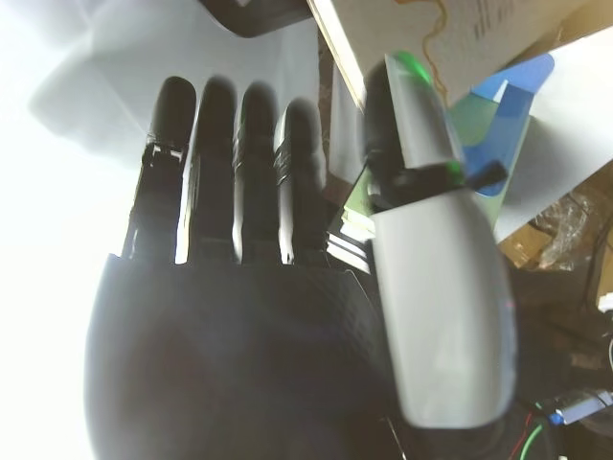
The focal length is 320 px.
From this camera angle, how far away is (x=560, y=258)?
2.890ft

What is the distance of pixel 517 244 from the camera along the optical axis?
0.97 meters

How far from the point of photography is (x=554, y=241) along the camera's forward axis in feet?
2.89
